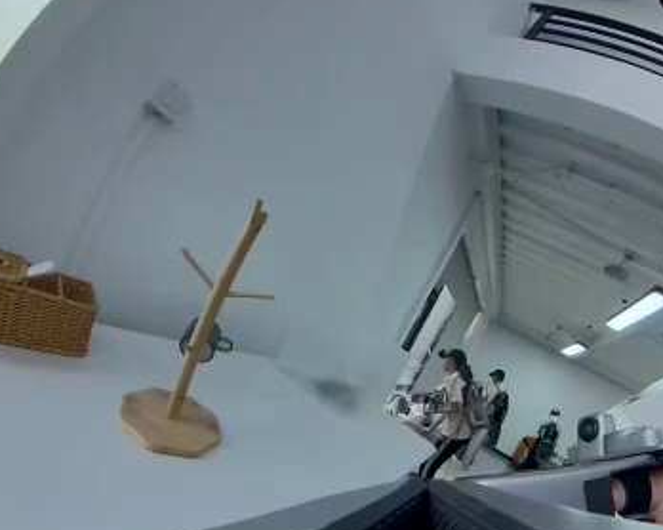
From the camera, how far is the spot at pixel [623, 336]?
~2.40 m

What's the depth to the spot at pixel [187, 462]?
~0.33 m

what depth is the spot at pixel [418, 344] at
~3.42 m

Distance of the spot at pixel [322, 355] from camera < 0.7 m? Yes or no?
no

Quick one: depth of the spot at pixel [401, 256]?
~1.75 m

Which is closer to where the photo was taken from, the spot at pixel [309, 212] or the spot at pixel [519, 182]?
the spot at pixel [309, 212]

